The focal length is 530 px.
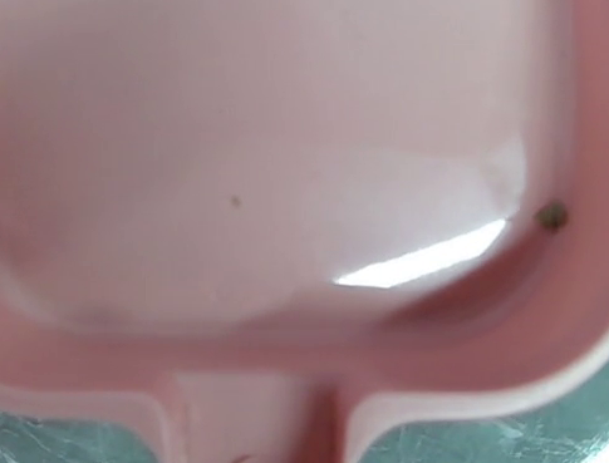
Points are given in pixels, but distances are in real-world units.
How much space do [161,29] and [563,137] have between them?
3.21 inches

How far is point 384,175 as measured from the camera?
0.315ft

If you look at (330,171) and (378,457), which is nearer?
(330,171)

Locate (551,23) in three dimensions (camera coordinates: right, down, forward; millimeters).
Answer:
(53, -45, 96)

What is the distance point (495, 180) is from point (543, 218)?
0.49 inches

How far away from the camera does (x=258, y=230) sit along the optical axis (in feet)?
0.310

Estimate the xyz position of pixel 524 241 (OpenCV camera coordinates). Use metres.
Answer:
(0.043, 0.001, 0.096)

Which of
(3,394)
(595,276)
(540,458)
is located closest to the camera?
(3,394)

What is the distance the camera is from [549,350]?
7.3cm

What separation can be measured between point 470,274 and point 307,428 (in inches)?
1.82

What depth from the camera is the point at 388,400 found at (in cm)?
6.3

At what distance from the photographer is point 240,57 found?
0.094 meters

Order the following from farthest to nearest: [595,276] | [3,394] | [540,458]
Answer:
[540,458] > [595,276] > [3,394]

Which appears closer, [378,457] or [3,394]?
[3,394]

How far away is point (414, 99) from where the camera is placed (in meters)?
0.096

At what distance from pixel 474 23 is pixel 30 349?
0.102 metres

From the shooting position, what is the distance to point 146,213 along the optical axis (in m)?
0.093

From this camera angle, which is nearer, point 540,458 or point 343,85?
point 343,85

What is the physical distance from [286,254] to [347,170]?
1.9 cm

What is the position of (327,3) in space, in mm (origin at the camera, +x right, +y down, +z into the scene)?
(5, -44, 94)

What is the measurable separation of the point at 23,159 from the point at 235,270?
0.048 m

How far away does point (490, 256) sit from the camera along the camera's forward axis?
3.75 inches

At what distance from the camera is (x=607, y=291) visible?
7.5 cm
